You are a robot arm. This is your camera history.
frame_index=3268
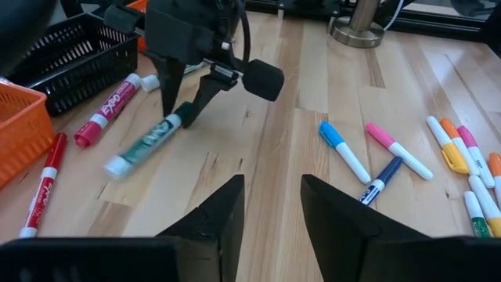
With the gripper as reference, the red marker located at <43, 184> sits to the left.
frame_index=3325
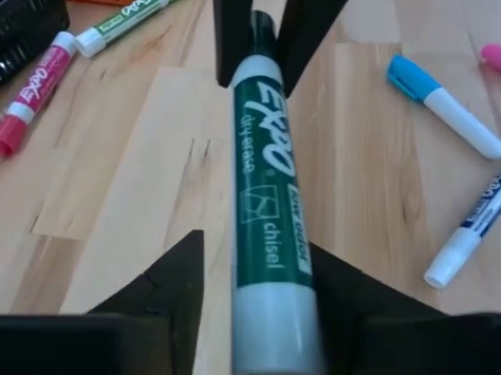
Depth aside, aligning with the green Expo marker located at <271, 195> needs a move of 0.1 in to the right and 1.1 in up.
